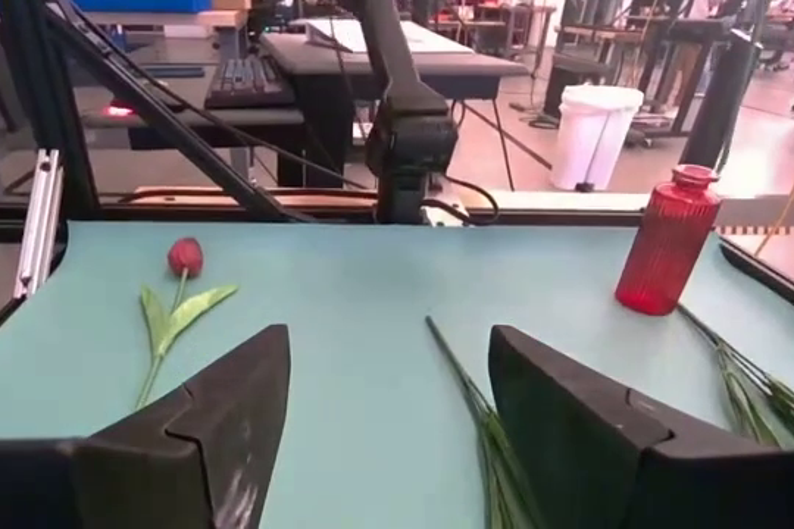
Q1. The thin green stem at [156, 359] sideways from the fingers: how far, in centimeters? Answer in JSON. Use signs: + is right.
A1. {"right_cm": -15.4}

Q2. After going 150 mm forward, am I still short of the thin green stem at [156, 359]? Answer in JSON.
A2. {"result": true}

